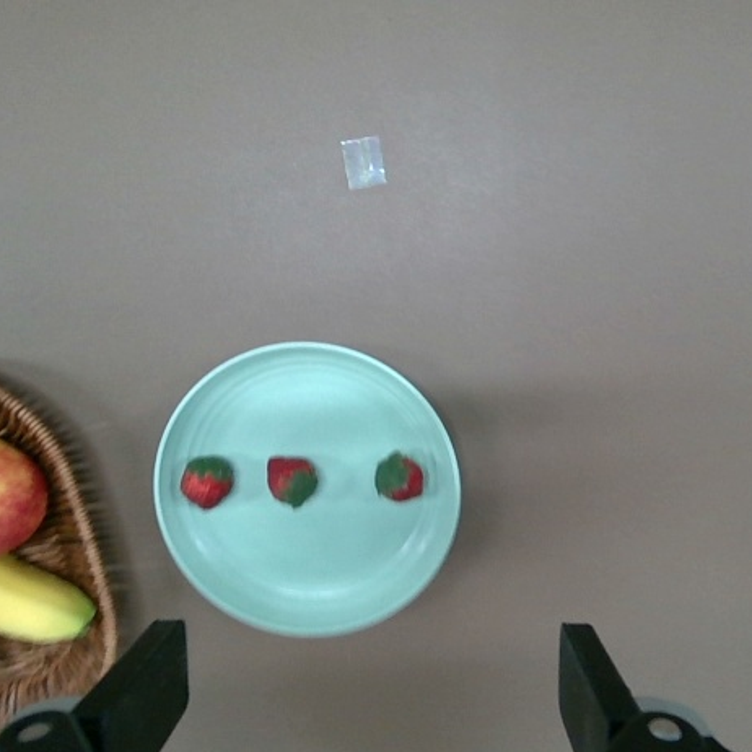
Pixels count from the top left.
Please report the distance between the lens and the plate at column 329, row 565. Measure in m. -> Approx. 0.440 meters.
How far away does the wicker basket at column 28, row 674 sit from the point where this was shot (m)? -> Approx. 0.440 meters.
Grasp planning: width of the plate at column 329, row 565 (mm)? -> Approx. 198 millimeters.
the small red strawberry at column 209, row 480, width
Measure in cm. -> Approx. 3.2 centimeters.
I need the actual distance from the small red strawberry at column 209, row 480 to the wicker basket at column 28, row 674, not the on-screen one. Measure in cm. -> Approx. 20.4 centimeters.
